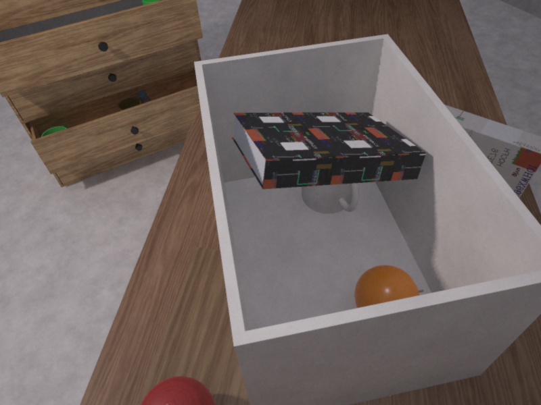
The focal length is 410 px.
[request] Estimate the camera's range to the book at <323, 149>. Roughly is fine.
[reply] 44 centimetres
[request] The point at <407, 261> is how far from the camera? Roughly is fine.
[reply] 57 centimetres
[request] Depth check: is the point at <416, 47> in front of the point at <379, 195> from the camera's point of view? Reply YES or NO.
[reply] NO
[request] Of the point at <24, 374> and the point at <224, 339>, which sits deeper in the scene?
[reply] the point at <24, 374>
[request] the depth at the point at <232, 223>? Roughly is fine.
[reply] 63 centimetres
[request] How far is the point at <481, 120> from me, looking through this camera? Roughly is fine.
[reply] 62 centimetres
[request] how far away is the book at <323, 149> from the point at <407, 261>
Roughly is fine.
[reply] 23 centimetres
